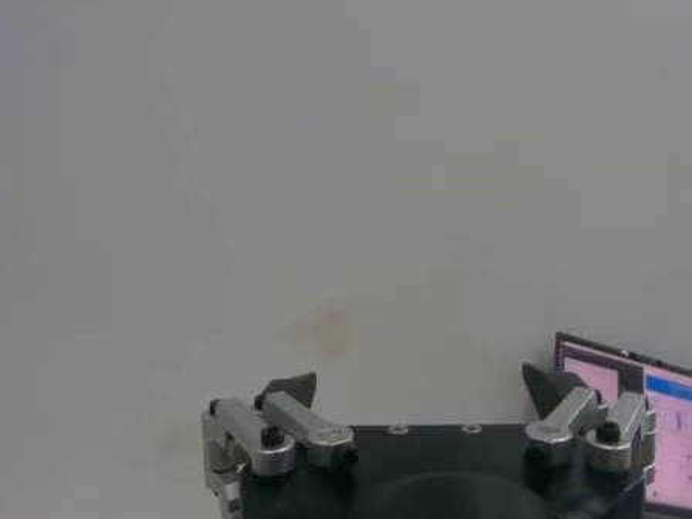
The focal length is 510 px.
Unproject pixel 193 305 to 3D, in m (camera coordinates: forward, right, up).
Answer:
(0.712, -0.202, -0.061)

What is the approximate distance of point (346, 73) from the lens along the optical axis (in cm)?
78.9

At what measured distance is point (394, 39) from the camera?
812 mm

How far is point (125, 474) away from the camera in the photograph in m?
0.67

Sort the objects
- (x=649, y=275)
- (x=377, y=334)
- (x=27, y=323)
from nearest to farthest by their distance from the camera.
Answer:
(x=27, y=323), (x=377, y=334), (x=649, y=275)

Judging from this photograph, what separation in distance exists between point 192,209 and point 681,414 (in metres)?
0.88

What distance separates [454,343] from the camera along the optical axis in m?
0.79

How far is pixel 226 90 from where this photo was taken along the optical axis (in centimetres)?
74.6

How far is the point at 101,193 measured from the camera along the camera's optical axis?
2.290 ft

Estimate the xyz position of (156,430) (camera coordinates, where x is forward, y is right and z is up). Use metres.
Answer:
(0.685, -0.240, -0.219)

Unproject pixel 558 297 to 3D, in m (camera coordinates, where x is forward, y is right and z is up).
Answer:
(0.843, 0.364, -0.065)

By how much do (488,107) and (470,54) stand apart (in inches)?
3.68

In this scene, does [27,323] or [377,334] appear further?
[377,334]

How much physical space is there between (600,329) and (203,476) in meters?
0.67

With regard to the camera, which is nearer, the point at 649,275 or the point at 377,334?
the point at 377,334

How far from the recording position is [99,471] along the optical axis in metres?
0.66

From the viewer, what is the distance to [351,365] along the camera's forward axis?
754 mm

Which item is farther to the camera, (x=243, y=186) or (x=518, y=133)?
(x=518, y=133)

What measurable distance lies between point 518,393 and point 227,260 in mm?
498

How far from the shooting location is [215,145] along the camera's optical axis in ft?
2.42

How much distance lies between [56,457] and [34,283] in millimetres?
213

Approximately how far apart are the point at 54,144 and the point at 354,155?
39.3 cm

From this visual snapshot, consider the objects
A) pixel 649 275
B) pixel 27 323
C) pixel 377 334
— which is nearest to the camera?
pixel 27 323
